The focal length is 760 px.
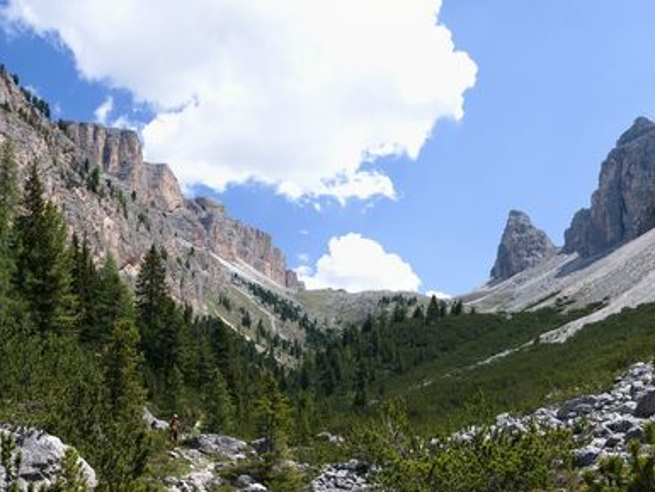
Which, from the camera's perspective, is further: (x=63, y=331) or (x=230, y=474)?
(x=63, y=331)

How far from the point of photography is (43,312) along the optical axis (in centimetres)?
4005

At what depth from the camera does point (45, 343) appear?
2809 centimetres

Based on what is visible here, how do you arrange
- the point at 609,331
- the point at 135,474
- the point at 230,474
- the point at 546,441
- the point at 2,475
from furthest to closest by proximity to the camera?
the point at 609,331 → the point at 230,474 → the point at 546,441 → the point at 135,474 → the point at 2,475

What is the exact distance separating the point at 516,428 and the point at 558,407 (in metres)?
7.07

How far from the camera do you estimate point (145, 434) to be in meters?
19.4

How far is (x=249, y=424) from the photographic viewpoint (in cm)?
5552

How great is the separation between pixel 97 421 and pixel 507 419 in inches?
750

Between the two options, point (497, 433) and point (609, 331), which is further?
point (609, 331)

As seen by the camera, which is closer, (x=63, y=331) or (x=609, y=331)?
(x=63, y=331)

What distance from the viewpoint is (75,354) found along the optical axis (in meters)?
29.1

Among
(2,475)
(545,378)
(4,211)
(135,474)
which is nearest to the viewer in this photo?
(2,475)

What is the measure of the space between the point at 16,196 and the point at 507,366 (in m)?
43.2

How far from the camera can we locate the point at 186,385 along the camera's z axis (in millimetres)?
62000

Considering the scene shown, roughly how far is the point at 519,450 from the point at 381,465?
8.45 metres

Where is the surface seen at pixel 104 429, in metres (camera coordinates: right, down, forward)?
(-5.66, 4.70, 19.94)

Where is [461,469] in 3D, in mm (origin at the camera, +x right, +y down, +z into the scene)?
(3873, 6397, 21597)

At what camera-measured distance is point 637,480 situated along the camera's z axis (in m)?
8.60

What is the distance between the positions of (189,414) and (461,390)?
22892 mm

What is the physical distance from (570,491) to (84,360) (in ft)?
59.0

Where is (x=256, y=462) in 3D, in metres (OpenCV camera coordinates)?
(-2.97, 9.10, 32.35)

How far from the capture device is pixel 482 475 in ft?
70.3

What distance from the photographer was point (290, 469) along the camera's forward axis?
31424 millimetres
